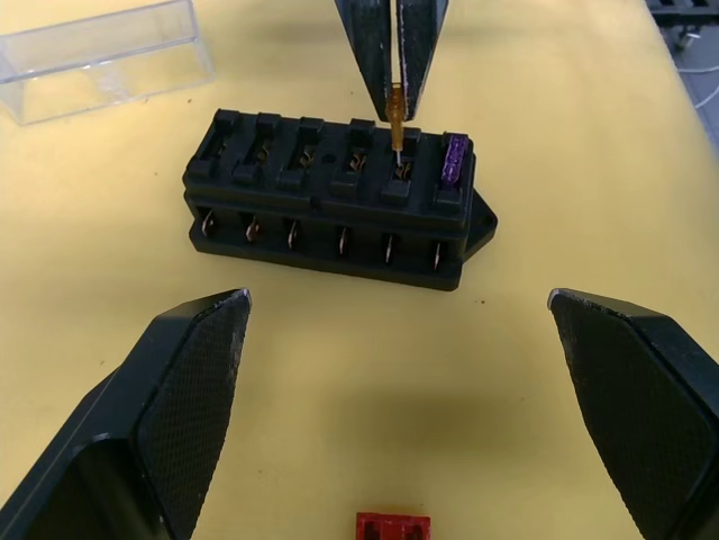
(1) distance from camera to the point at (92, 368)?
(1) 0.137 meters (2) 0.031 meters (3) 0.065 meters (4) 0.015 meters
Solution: (1)
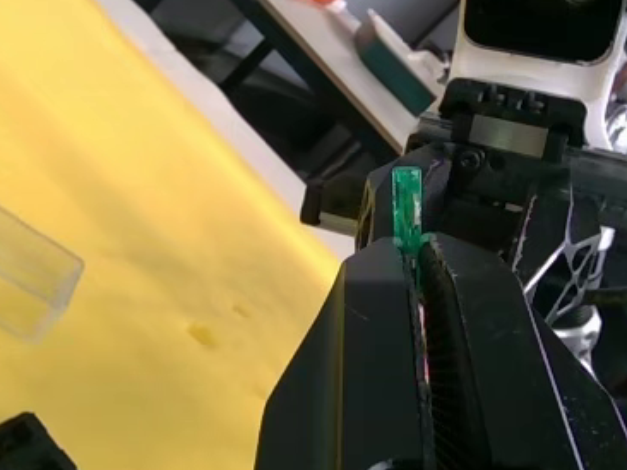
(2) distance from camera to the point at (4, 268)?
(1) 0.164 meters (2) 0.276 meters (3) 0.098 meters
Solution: (2)
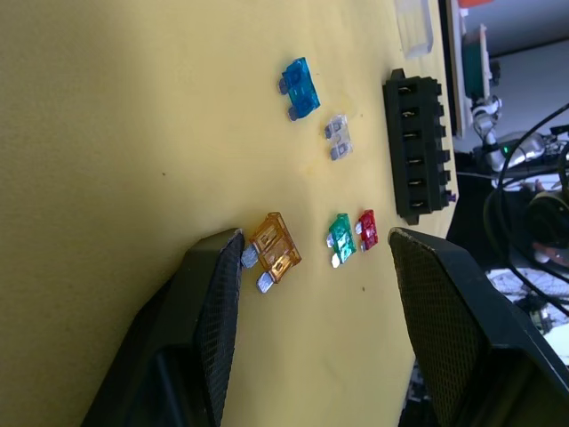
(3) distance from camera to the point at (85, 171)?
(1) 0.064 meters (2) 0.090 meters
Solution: (1)
